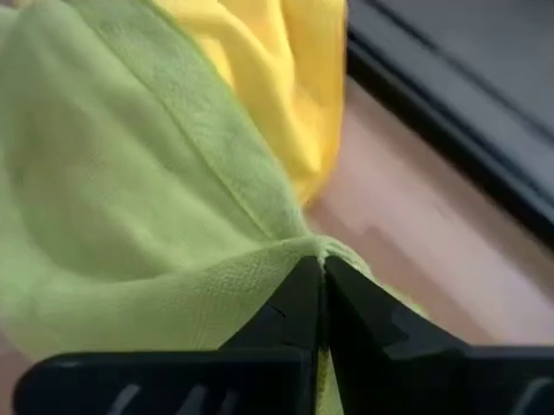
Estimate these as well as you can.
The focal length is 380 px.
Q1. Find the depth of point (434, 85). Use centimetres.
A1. 27.1 centimetres.

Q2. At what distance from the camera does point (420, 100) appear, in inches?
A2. 9.7 inches.

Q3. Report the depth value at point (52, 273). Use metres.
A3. 0.176 metres.

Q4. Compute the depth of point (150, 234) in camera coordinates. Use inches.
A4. 6.8 inches.

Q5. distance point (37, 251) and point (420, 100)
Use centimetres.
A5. 23.9 centimetres.

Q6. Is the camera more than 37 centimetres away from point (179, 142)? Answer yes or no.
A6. No.

